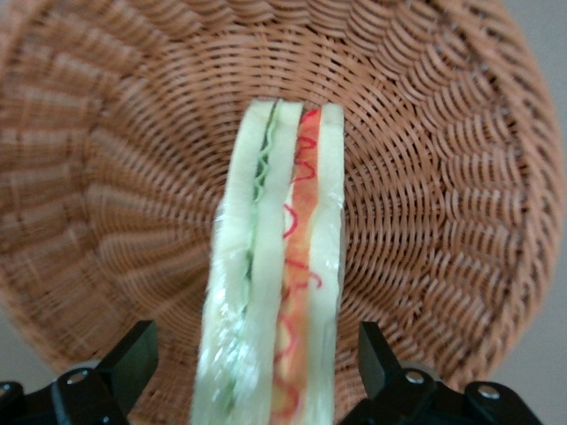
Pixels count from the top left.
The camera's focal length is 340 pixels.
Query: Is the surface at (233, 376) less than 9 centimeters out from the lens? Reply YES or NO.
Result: NO.
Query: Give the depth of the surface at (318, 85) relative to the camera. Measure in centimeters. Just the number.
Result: 18.3
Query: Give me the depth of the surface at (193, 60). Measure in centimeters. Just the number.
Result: 18.4
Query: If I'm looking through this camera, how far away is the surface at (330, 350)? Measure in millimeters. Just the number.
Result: 129
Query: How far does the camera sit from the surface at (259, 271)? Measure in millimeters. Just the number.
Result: 132
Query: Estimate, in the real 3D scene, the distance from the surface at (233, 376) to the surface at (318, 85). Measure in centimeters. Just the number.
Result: 14.5
